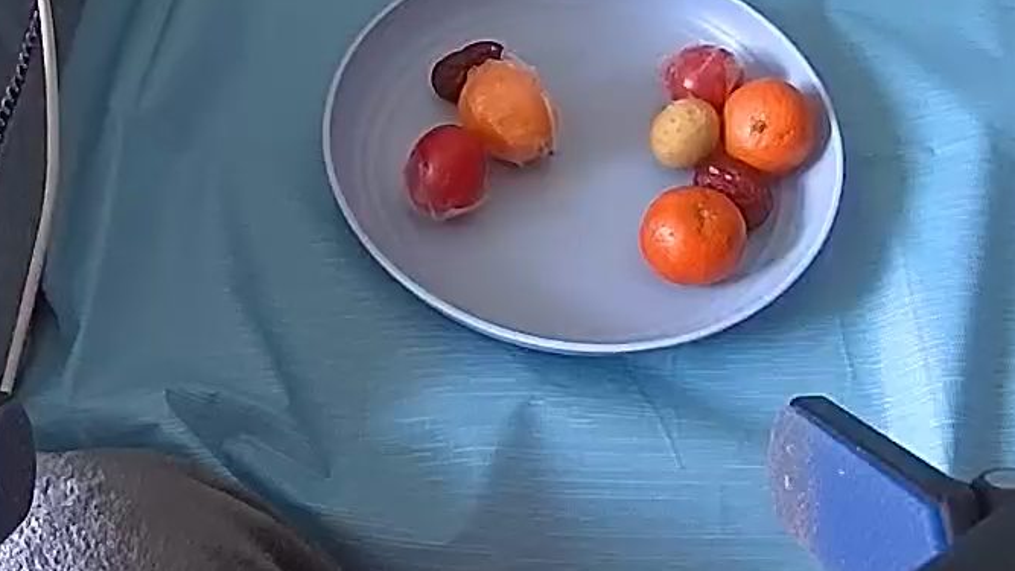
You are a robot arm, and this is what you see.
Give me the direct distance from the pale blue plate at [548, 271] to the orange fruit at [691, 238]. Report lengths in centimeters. 5.3
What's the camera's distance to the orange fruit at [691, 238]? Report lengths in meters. 0.386
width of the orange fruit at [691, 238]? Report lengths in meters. 0.037
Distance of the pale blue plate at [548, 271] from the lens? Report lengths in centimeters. 40.4
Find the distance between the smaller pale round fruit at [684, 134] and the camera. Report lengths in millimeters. 420
